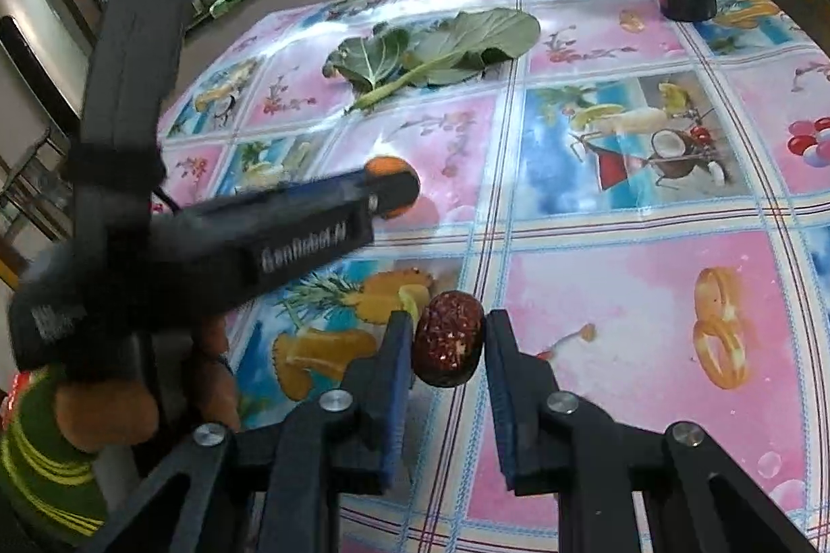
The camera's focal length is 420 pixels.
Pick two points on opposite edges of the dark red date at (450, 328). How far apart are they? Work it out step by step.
Physical size ≈ 2.9 cm
Endpoints: (438, 386), (459, 291)
Apparent size = sqrt((459 - 438)^2 + (386 - 291)^2) = 97 px
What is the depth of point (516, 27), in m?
0.354
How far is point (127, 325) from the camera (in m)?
0.081
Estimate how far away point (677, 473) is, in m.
0.055
